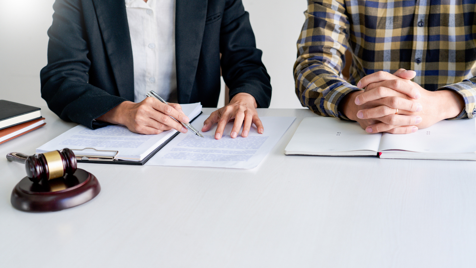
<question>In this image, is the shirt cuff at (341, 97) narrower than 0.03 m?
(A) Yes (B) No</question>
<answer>B</answer>
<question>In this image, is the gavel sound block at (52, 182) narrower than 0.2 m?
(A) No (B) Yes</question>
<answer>B</answer>
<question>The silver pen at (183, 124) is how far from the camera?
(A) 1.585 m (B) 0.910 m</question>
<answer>B</answer>
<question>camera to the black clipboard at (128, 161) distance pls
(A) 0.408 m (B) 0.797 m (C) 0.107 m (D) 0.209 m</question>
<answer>B</answer>
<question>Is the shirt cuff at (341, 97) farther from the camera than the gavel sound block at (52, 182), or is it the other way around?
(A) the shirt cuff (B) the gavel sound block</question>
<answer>A</answer>
